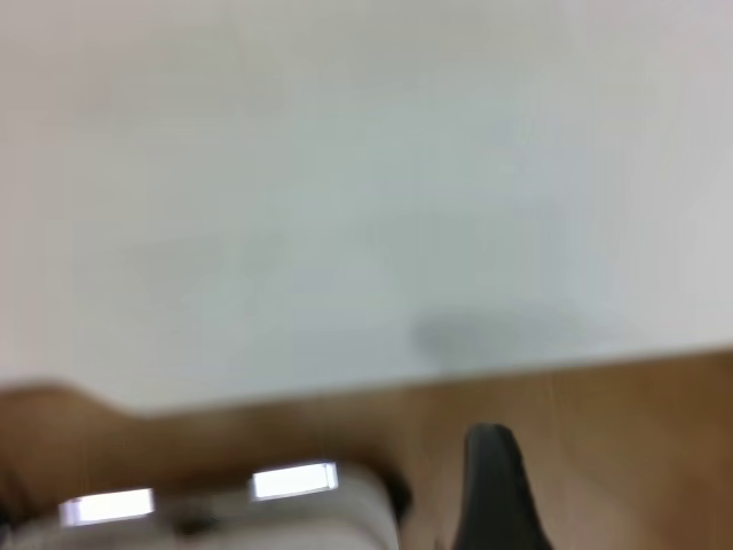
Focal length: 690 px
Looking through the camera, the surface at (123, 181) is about 433 millimetres away.
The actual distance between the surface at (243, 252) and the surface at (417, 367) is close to 128 millimetres.
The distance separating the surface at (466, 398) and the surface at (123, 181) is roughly 249 millimetres.
